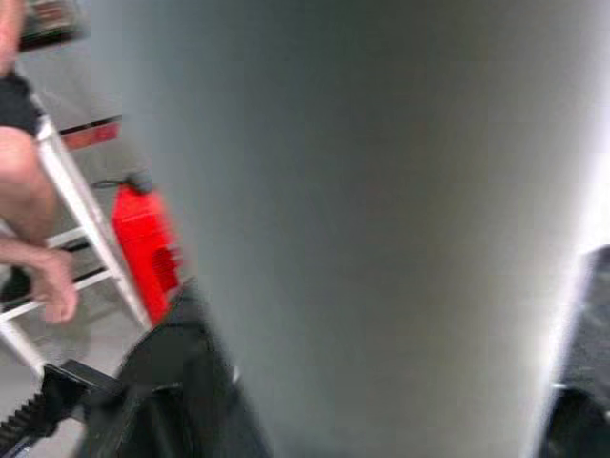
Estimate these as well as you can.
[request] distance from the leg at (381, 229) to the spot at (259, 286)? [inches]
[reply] approximately 0.7in
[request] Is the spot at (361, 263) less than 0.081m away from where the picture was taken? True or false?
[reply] true
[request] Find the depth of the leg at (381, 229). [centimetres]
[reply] approximately 4.5cm
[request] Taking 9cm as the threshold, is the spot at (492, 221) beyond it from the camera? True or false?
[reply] false
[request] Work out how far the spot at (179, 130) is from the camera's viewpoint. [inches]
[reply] approximately 2.0in
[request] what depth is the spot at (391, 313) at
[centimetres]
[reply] approximately 4.9cm
